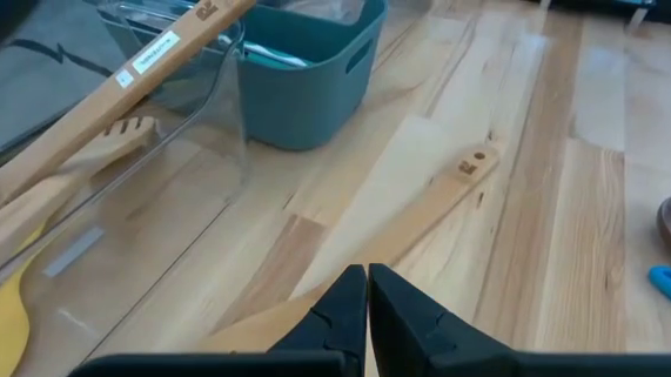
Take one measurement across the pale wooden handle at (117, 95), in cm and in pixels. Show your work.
Actual size ≈ 2.1 cm
Edge pixels: (105, 81), (129, 109)
Size in pixels = sqrt((129 - 105)^2 + (109 - 81)^2) = 37 px
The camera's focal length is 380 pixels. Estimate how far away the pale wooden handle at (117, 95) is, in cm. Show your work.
Distance from the camera = focal length * actual size / size in pixels = 380 * 2.1 / 37 = 21.6 cm
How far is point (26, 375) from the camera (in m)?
0.190
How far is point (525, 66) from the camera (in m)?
0.394
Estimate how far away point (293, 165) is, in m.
0.294
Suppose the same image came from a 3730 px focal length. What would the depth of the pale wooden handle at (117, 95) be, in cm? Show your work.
Distance from the camera = focal length * actual size / size in pixels = 3730 * 2.1 / 37 = 211.7 cm
